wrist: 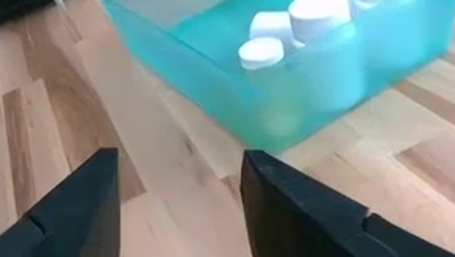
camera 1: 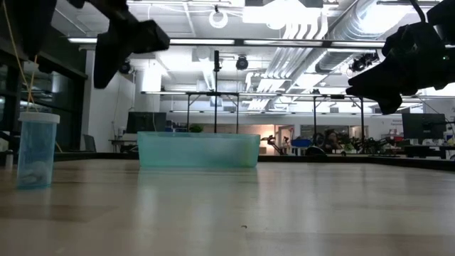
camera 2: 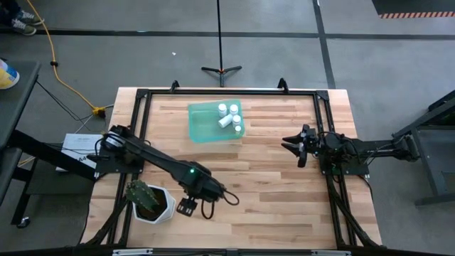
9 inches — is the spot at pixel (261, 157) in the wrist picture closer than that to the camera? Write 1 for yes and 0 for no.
1
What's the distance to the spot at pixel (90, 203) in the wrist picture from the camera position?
3.1 inches
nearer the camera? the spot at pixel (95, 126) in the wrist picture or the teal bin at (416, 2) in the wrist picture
the teal bin at (416, 2) in the wrist picture
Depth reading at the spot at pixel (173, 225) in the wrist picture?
12.3 inches
